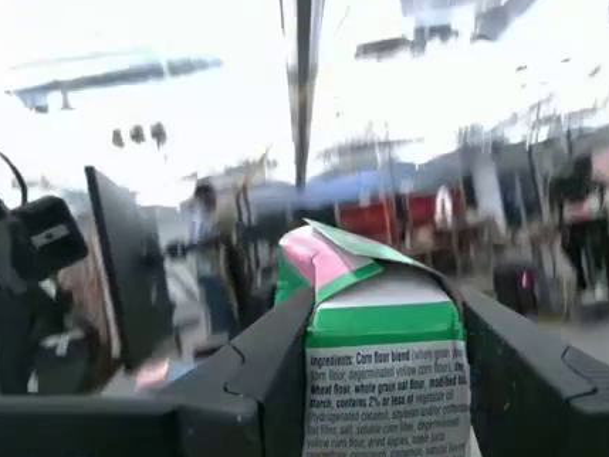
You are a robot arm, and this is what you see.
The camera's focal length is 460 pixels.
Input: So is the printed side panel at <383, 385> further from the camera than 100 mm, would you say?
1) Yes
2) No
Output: 2)
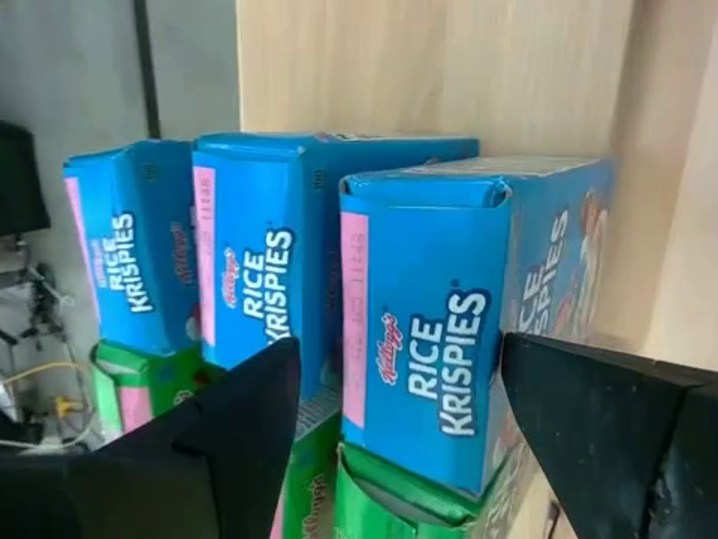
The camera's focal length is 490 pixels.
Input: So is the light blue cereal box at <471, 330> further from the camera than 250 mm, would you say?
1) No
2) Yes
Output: 1)
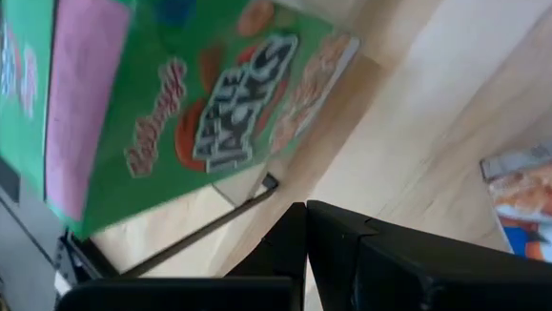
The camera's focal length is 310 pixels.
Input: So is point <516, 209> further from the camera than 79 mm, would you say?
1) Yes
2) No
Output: 1)
